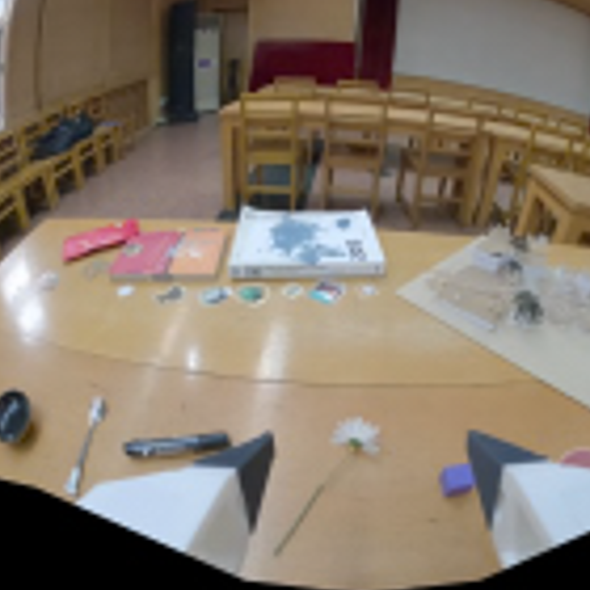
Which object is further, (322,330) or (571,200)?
(571,200)

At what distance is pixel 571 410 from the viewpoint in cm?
40.1

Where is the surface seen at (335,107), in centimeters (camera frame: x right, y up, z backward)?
(22.2, 120.7, -215.4)

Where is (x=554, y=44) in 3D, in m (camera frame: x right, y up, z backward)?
(4.725, 4.799, -4.434)

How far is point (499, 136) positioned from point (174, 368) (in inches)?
92.19

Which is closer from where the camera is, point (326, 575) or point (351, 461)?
point (326, 575)

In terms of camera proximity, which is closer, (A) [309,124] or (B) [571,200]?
(B) [571,200]

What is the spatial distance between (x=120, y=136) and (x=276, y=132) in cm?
279.7

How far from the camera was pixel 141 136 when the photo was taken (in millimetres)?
4625

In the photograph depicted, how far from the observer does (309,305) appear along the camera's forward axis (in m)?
0.611

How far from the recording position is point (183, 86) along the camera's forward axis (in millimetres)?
4860

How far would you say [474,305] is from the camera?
59.4cm

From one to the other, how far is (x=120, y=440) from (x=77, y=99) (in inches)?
169.67

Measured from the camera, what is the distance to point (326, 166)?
225.9cm

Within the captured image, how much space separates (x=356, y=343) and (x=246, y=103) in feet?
6.783

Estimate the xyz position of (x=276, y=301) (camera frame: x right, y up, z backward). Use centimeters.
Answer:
(-3.3, -1.1, -62.0)

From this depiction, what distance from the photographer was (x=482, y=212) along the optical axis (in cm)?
232.9

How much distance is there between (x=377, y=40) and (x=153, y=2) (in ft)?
12.860

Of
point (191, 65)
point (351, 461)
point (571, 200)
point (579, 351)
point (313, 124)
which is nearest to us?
point (351, 461)

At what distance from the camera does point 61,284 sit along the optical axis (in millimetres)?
658

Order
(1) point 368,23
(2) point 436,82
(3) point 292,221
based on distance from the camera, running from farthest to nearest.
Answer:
1. (2) point 436,82
2. (1) point 368,23
3. (3) point 292,221

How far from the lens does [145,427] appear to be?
16.67 inches

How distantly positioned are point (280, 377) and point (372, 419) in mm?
136
